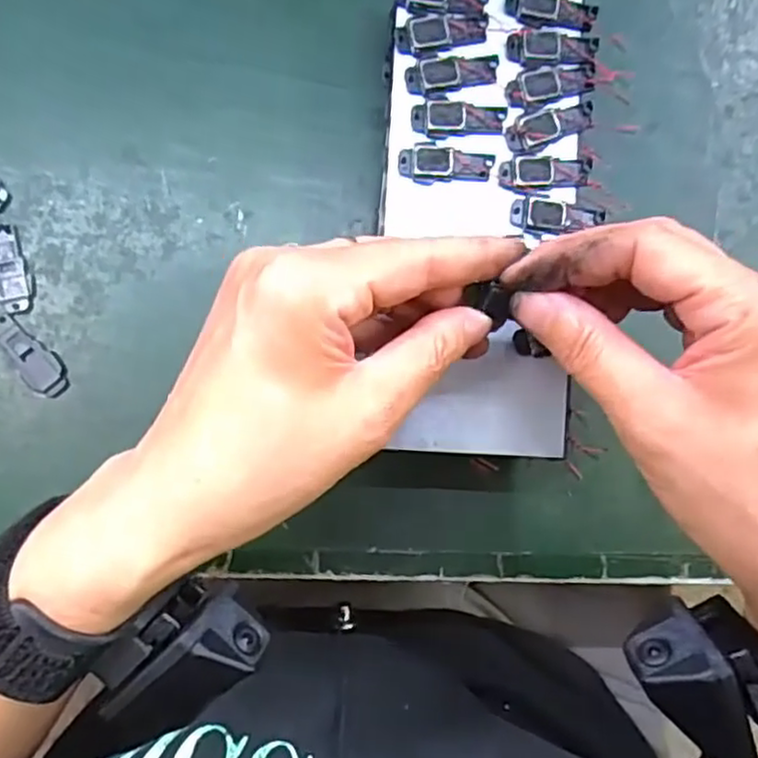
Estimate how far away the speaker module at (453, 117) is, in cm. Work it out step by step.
Edge pixels: (411, 120), (506, 115)
Real size ~ 4.0 cm
Apparent size = sqrt((506 - 411)**2 + (120 - 115)**2) = 95 px
Focal length ~ 700 px
Depth = focal length * real size / apparent size = 700 * 4.0 / 95 = 29.5 cm
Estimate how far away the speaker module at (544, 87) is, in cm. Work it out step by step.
Edge pixels: (505, 94), (593, 79)
Real size ~ 3.8 cm
Apparent size = sqrt((593 - 505)**2 + (94 - 79)**2) = 89 px
Depth = focal length * real size / apparent size = 700 * 3.8 / 89 = 29.9 cm
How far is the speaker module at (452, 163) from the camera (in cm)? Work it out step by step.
Edge pixels: (397, 163), (494, 163)
Real size ~ 4.0 cm
Apparent size = 494 - 397 = 97 px
Depth = focal length * real size / apparent size = 700 * 4.0 / 97 = 28.9 cm
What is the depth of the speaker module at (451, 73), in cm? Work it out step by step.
Edge pixels: (405, 80), (498, 66)
Real size ~ 3.9 cm
Apparent size = sqrt((498 - 405)**2 + (80 - 66)**2) = 94 px
Depth = focal length * real size / apparent size = 700 * 3.9 / 94 = 29.0 cm
